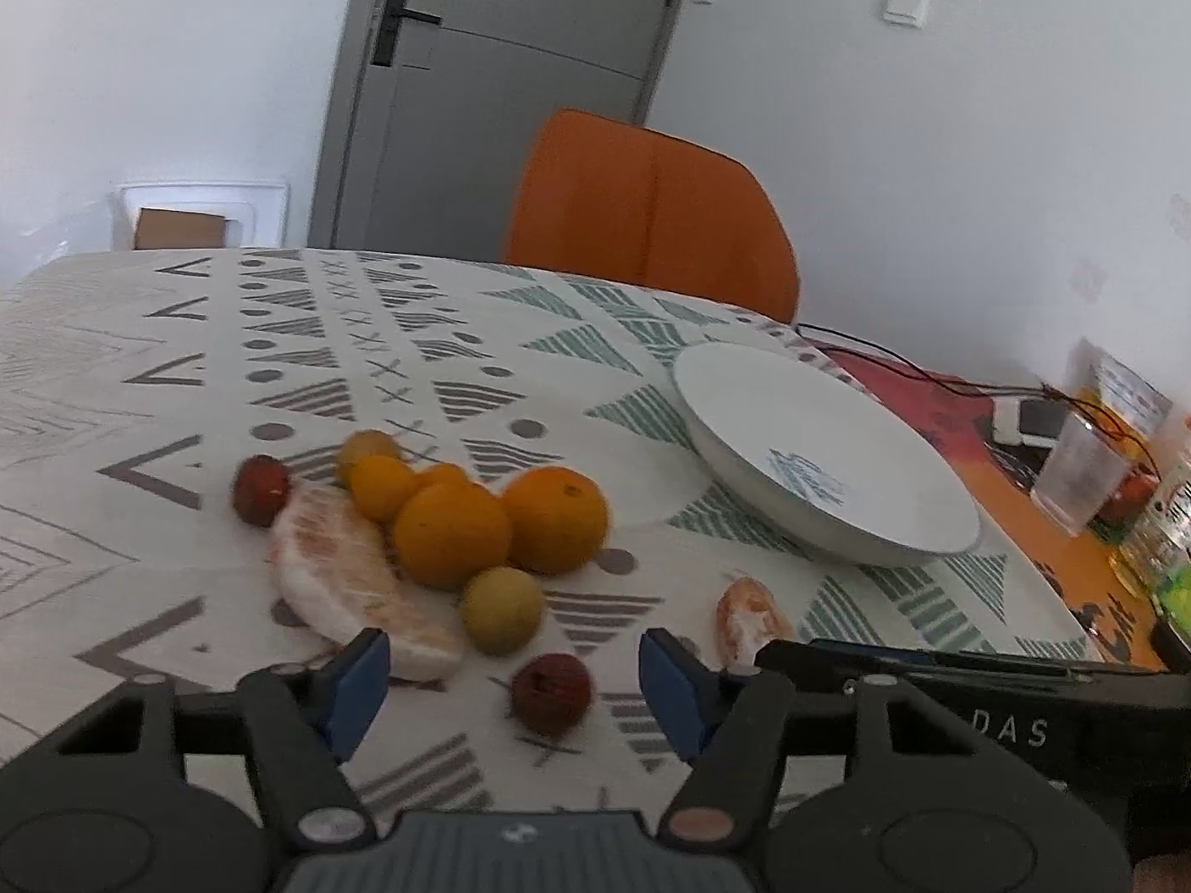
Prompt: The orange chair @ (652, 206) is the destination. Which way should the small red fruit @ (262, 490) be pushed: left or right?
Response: right

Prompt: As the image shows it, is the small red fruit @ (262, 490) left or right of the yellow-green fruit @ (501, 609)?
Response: left

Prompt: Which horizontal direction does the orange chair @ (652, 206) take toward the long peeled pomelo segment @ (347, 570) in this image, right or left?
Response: left

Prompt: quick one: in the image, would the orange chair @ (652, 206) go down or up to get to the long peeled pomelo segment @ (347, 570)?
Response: down

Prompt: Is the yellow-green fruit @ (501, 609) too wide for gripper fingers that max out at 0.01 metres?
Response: yes

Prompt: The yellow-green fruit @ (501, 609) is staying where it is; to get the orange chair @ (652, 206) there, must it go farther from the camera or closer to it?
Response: closer

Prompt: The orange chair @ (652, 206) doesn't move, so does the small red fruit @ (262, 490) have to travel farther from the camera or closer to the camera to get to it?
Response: farther

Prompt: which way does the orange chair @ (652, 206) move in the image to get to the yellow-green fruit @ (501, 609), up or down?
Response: down

